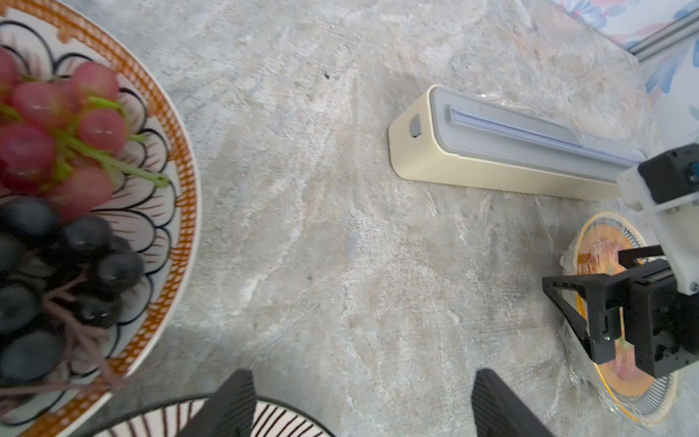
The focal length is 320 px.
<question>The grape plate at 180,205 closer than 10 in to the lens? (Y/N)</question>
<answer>Y.</answer>
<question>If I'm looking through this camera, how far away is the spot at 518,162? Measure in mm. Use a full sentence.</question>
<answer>The spot at 518,162 appears at a camera distance of 263 mm.</answer>
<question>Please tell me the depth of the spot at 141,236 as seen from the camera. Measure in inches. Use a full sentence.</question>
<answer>Along the camera's viewing axis, the spot at 141,236 is 6.7 in out.</answer>
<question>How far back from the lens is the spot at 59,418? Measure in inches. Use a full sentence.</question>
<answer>From the viewpoint of this photo, the spot at 59,418 is 5.4 in away.</answer>
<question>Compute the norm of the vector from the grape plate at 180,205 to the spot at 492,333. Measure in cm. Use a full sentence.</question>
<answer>The grape plate at 180,205 and the spot at 492,333 sit about 26.5 cm from each other.</answer>
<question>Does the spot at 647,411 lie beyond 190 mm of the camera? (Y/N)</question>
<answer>Y.</answer>
